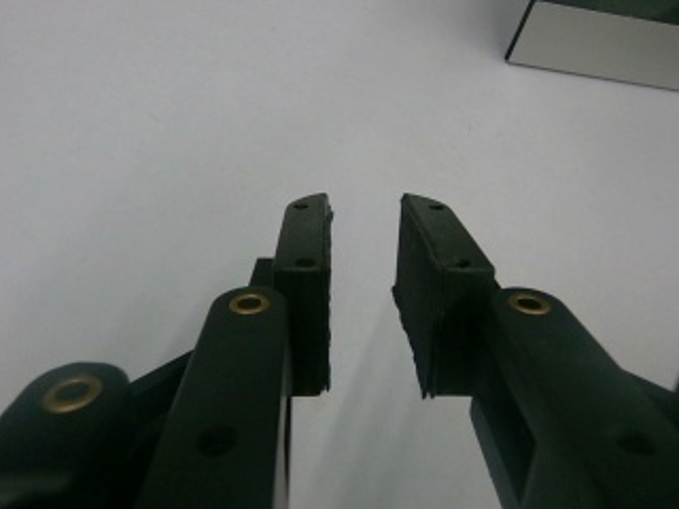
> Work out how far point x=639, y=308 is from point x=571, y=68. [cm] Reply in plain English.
Taking depth into account, point x=639, y=308 and point x=571, y=68 are 12.2 cm apart.
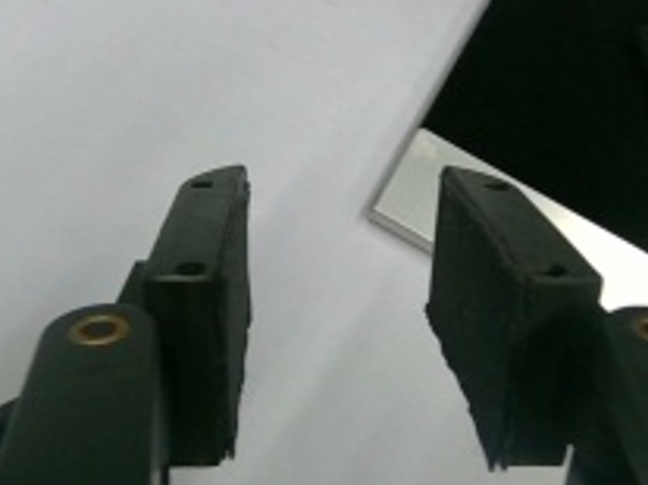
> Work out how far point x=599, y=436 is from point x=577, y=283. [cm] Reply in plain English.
Taking depth into account, point x=599, y=436 and point x=577, y=283 are 1.8 cm apart.
